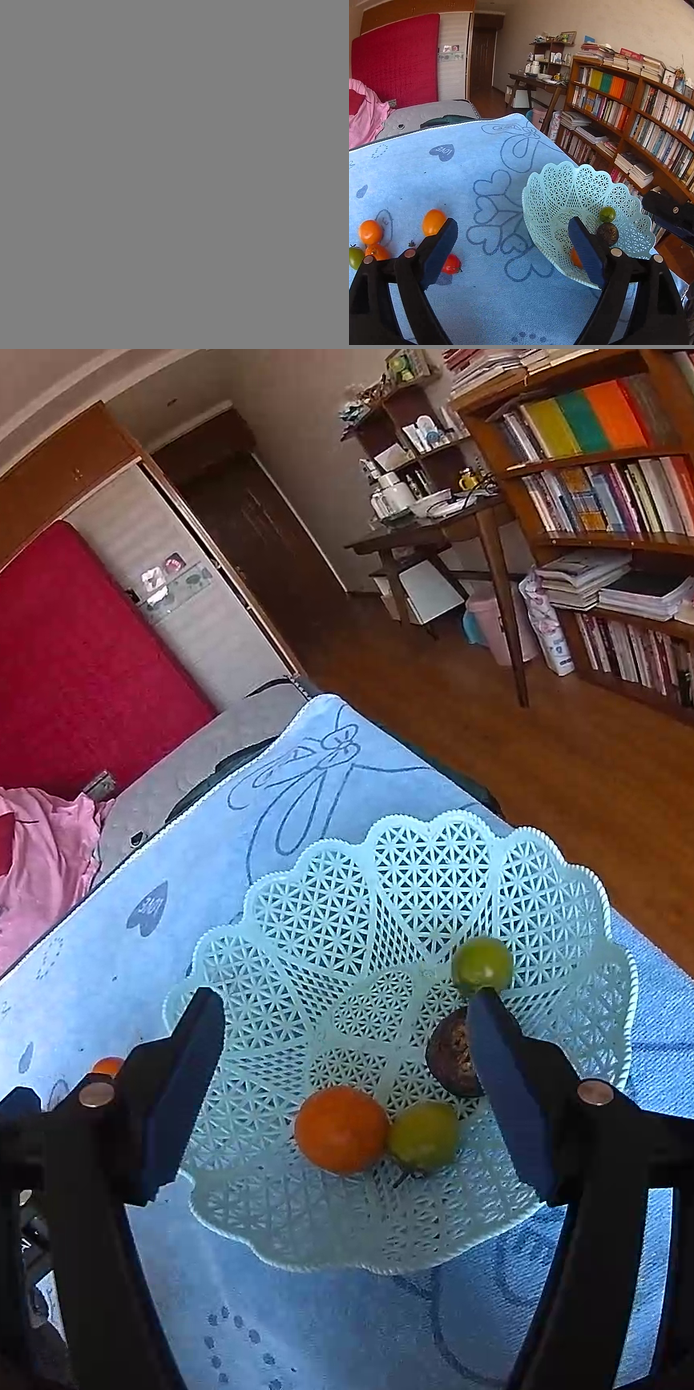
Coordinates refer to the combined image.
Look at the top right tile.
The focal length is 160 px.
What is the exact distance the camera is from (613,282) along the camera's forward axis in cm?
5.0

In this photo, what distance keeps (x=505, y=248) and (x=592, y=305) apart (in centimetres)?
14.2

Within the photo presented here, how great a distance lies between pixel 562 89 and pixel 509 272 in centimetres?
178.8

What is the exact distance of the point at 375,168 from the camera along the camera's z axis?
269 millimetres

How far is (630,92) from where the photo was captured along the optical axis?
100.4 cm

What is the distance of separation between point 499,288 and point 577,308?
0.327 feet

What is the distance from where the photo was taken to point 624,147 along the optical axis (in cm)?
115.6

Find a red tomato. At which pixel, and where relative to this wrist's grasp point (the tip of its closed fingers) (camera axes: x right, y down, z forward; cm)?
(451, 263), offset (-7.3, 6.8, 2.5)

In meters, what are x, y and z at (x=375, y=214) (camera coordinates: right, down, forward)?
(-0.249, 0.072, 0.189)

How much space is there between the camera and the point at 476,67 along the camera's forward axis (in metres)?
4.278

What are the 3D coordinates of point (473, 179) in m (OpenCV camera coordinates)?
(-0.089, 0.012, 0.293)

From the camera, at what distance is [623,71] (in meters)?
0.911

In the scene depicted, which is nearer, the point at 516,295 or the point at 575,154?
the point at 516,295

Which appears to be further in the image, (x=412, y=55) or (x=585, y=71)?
(x=412, y=55)

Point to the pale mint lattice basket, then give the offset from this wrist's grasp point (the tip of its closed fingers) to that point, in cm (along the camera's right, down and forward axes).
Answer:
(567, 185), offset (8.6, -1.4, 14.5)

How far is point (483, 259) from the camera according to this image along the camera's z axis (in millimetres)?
183

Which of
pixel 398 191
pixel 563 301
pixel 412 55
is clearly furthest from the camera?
pixel 412 55

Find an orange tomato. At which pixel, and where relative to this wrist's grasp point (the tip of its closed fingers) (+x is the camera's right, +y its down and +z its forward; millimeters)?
[432,221], offset (-107, 27, 53)

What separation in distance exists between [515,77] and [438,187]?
2373 millimetres

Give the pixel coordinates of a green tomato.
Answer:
(353,256)

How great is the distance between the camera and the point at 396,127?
116.4cm
